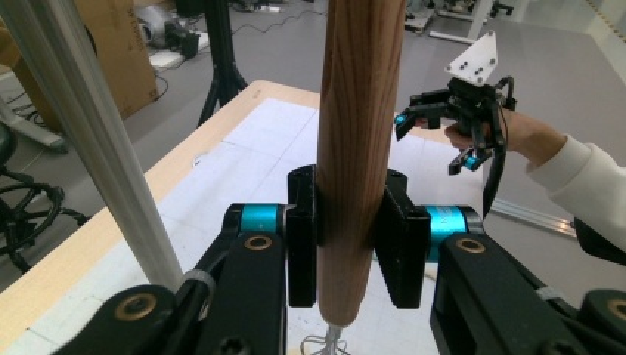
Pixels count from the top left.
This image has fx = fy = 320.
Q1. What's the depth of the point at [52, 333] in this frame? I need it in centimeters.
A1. Its depth is about 36.7 centimeters.

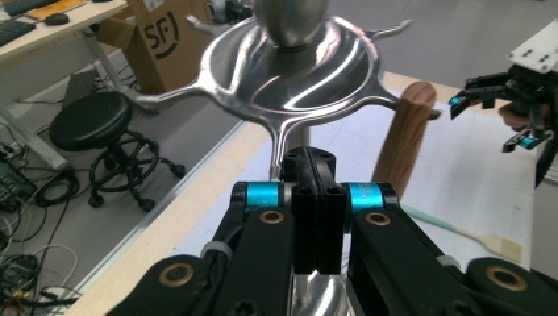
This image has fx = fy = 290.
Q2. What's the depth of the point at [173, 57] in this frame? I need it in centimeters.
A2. Its depth is about 166.2 centimeters.

